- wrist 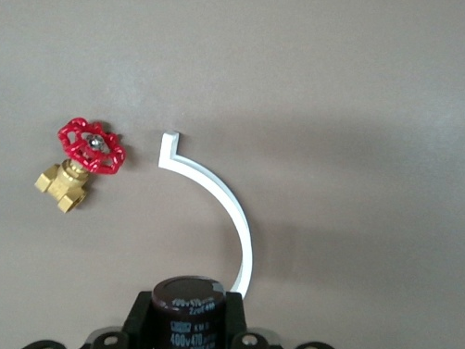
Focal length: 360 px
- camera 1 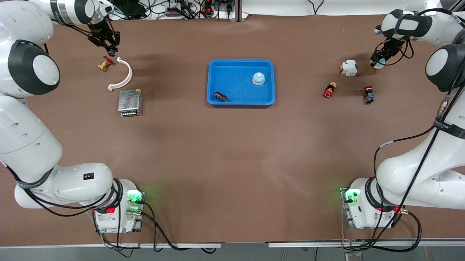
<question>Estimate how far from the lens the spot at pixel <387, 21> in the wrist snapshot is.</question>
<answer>roughly 11 inches</answer>
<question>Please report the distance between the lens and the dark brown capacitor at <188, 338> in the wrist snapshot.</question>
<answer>roughly 5 inches</answer>
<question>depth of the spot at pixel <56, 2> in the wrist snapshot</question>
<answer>roughly 11 inches</answer>
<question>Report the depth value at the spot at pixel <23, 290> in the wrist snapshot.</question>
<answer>roughly 12 inches</answer>
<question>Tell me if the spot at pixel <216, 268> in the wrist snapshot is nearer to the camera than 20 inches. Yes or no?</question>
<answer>yes</answer>
